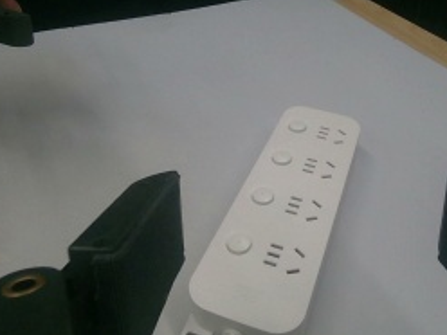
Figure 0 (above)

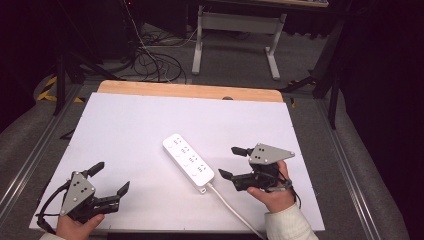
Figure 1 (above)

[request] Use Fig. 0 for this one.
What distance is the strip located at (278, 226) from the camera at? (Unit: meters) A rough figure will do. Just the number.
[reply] 0.25
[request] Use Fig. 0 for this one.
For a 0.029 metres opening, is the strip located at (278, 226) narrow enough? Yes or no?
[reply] No.
